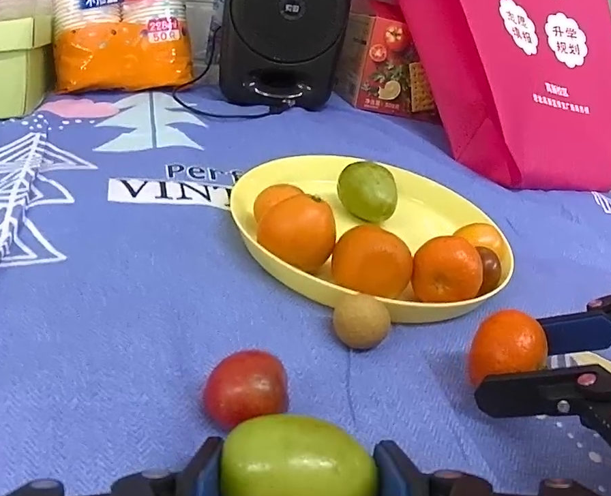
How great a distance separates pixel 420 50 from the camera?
0.510 meters

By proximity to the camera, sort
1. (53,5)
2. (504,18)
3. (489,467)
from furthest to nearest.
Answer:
1. (504,18)
2. (53,5)
3. (489,467)

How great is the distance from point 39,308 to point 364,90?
44.6 centimetres

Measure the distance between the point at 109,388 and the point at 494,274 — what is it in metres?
0.216

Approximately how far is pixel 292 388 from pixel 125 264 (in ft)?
0.369

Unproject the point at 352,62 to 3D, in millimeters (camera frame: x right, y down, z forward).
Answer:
(55, -221, 573)

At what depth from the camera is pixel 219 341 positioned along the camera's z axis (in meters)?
0.219

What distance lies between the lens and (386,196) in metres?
0.338

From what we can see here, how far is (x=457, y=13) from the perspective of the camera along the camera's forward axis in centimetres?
45.9

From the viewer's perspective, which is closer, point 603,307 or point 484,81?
point 603,307

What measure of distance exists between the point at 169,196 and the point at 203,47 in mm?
333

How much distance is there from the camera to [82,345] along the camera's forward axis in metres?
0.199

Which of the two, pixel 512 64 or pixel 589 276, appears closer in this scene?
pixel 589 276

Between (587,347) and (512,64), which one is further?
(512,64)

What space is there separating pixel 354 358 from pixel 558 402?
95mm

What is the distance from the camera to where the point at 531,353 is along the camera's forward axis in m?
0.195

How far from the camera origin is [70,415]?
0.546ft

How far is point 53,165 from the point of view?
0.337 m

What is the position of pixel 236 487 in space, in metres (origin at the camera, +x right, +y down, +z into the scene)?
(-0.019, 0.065, 0.127)

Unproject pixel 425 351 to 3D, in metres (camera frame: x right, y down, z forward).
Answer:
(0.059, 0.050, 0.242)

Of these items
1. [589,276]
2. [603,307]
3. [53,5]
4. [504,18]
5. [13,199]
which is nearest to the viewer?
[603,307]

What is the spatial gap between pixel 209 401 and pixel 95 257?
12.1 centimetres

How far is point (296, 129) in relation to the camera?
1.555 ft
